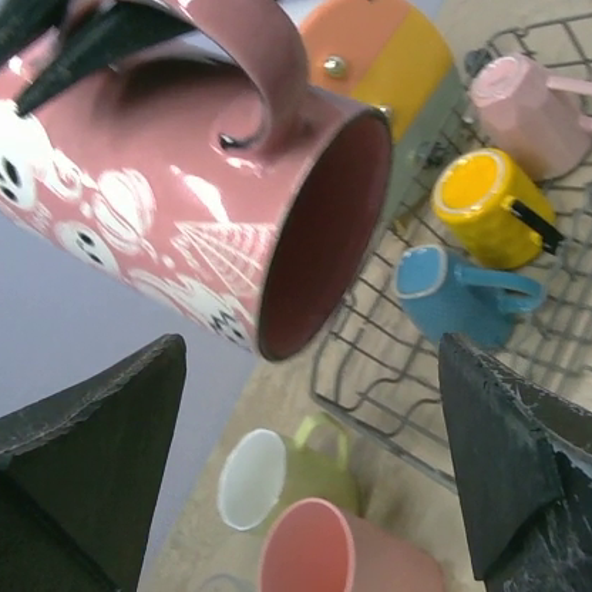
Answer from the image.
Operator: Look at the yellow mug at (500, 215): is the lime-yellow mug at (259, 477) to its left or its right in the photo?
Robot: left
Operator: Consider the lime-yellow mug at (259, 477). Is the half-hidden blue cup at (446, 293) to its right or its left in the image?
Robot: right
Operator: Does the yellow mug at (500, 215) span more than 4 centimetres in width? Write 1 for yes and 0 for no.
Robot: 1
Operator: If the lime-yellow mug at (259, 477) stays put, which way does the pink cup at (528, 111) go to reach it, right or left?
Robot: left
Operator: in the photo, does the pink cup at (528, 111) have to go down or up to get to the lime-yellow mug at (259, 477)?
Robot: down
